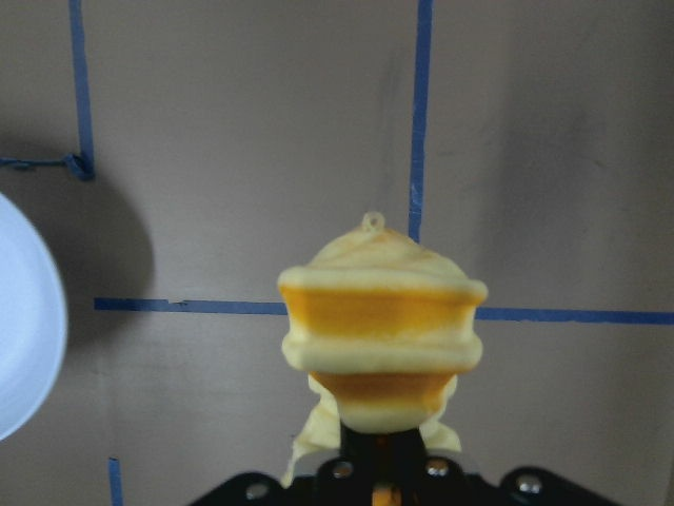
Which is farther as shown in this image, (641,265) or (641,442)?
(641,442)

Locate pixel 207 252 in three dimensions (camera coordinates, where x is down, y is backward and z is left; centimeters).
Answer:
(0.0, -37.5, 10.0)

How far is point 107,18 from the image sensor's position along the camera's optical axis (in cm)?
34.2

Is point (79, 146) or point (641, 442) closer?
point (79, 146)

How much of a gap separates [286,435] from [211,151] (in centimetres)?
23.6

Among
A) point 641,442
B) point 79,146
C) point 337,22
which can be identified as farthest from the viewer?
point 641,442

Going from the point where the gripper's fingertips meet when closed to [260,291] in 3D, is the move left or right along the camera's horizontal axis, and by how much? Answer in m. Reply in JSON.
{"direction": "left", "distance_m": 0.073}

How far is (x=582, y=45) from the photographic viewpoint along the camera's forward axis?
335 mm

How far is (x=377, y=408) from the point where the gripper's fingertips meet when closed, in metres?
0.031

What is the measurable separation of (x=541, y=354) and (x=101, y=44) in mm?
400

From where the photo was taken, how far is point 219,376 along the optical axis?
1.298ft

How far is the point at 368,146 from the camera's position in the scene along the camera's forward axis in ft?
1.162

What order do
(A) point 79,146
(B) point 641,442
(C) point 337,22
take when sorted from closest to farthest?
(C) point 337,22
(A) point 79,146
(B) point 641,442

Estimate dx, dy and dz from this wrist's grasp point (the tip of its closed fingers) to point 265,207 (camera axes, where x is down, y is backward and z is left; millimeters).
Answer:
(-92, -206, 67)

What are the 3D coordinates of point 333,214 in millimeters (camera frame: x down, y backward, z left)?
(-29, -366, 4)

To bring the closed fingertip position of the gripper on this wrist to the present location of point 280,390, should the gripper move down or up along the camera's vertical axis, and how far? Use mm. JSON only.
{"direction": "down", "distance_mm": 54}

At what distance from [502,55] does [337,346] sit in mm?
288

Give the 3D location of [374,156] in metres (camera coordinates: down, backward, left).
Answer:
(-0.070, -0.356, -0.026)

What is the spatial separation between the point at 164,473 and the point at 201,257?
193mm

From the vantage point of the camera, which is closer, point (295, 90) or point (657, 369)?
point (295, 90)

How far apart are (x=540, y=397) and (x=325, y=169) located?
24.8 centimetres

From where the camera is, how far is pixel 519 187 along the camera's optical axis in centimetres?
35.7

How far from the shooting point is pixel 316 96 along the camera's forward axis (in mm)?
349

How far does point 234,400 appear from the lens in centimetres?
40.0

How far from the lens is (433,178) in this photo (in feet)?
1.173

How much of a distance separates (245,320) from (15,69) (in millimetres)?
248

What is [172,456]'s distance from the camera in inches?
16.24
